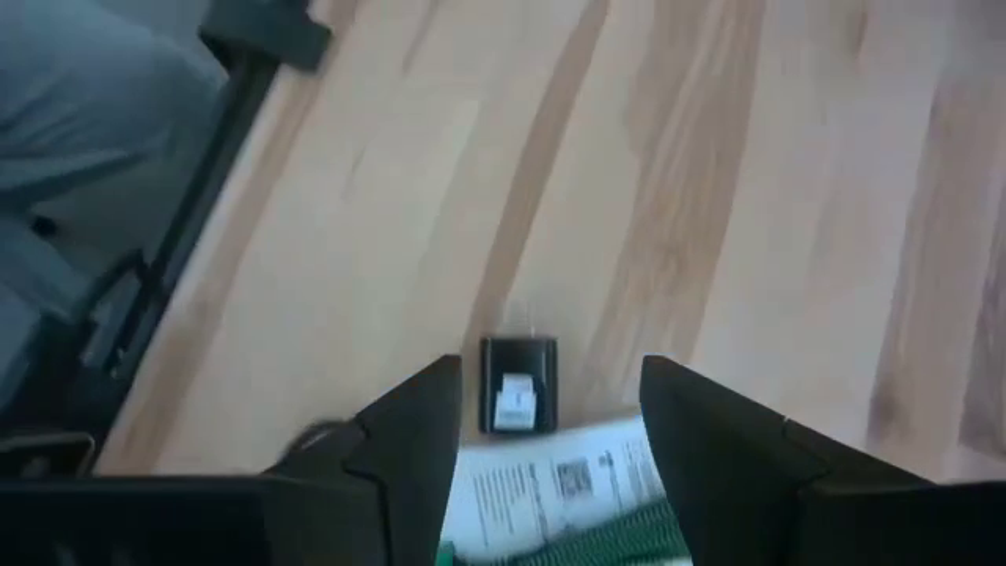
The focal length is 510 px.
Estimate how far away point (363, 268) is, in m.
0.23
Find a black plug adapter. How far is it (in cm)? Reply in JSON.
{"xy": [516, 387], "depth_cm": 19.6}
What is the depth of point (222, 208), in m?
0.23
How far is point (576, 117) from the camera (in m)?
0.25
